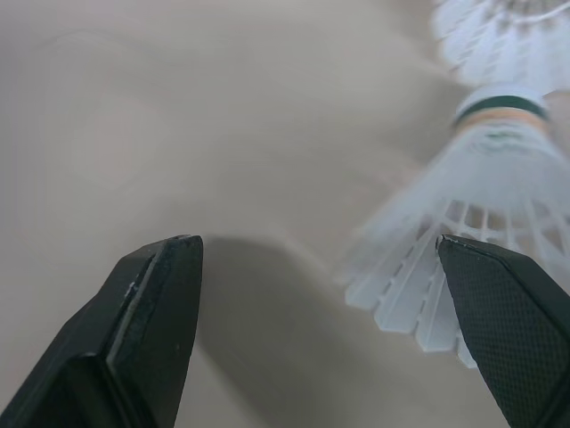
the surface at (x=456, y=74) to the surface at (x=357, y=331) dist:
4.1 in.
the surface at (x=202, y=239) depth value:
4.0 in.
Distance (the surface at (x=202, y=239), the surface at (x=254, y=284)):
0.8 in.
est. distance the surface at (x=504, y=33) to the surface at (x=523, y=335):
4.9 in.
